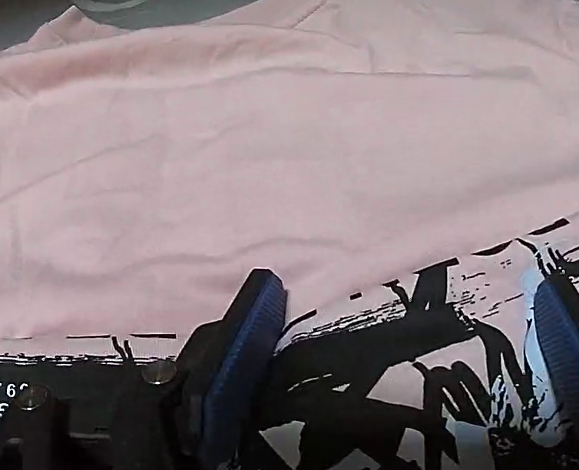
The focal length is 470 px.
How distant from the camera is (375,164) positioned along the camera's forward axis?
0.482ft

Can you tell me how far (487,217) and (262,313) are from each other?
70mm

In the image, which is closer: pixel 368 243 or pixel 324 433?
pixel 324 433

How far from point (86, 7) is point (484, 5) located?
0.887 ft

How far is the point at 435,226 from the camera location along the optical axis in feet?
0.414

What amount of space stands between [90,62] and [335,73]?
121mm

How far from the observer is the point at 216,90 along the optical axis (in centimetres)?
18.4

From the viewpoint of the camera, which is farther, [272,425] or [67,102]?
[67,102]

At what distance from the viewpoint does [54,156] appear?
165 millimetres

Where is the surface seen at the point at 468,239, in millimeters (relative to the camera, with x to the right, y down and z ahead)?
(48, 2, 122)

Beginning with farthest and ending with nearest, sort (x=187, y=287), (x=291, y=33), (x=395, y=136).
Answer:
(x=291, y=33) → (x=395, y=136) → (x=187, y=287)

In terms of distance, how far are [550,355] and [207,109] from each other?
144 mm

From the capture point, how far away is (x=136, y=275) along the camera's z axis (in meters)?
0.125

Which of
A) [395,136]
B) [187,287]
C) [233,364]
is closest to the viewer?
[233,364]

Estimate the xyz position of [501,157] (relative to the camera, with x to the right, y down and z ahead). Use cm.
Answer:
(6.9, -2.5, 14.3)

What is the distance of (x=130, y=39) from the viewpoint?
0.209 metres

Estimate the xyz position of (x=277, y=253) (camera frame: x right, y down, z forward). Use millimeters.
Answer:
(-3, 5, 125)

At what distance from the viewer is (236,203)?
0.141 metres

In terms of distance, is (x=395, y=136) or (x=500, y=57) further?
(x=500, y=57)

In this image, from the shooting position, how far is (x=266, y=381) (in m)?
0.101

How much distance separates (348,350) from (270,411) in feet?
0.073

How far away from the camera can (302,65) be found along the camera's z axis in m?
0.192
